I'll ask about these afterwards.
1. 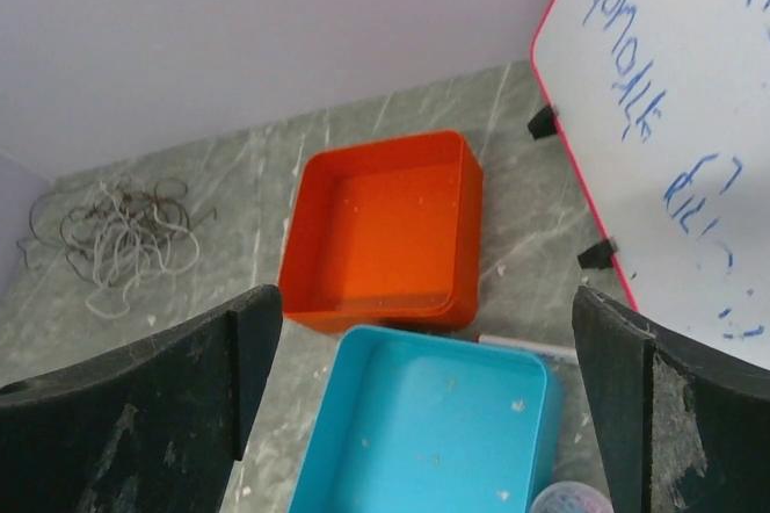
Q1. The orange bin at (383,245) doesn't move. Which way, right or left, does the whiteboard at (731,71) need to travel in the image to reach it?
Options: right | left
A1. left

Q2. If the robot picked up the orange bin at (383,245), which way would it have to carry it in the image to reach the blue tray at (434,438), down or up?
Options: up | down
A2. down

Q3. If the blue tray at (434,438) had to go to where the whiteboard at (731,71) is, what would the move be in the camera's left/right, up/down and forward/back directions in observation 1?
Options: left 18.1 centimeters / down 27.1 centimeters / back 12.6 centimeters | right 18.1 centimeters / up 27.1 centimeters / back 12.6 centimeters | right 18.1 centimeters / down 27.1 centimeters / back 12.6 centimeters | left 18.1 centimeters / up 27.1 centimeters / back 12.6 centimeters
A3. right 18.1 centimeters / up 27.1 centimeters / back 12.6 centimeters

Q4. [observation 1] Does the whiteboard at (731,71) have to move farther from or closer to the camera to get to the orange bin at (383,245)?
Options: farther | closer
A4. farther

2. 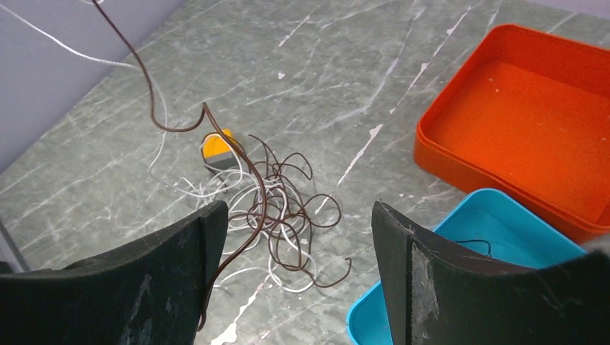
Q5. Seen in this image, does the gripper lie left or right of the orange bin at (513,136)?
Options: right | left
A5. left

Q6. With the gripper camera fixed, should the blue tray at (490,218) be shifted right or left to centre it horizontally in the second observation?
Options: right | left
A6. left

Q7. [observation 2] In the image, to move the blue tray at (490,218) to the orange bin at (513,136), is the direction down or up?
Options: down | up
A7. up

